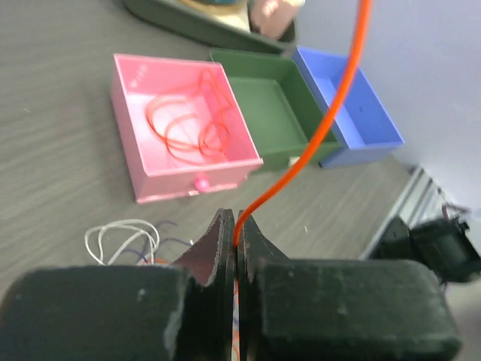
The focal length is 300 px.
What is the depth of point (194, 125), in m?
0.445
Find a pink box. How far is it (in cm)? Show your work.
Position in the image: (143, 78)
Edges: (170, 59), (201, 192)
Apparent span = √((201 - 170)² + (192 - 59)²) = 137 px
Physical span ≈ 18.2 cm
Depth = focal length · physical span / apparent span = 300 · 18.2 / 137 = 39.9 cm
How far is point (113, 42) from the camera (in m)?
0.452
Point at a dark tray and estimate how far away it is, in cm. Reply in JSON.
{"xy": [170, 15], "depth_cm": 48.1}
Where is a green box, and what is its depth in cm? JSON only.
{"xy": [278, 104], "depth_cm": 56.3}
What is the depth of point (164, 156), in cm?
39.9
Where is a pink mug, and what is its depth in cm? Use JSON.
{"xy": [271, 15], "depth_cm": 55.4}
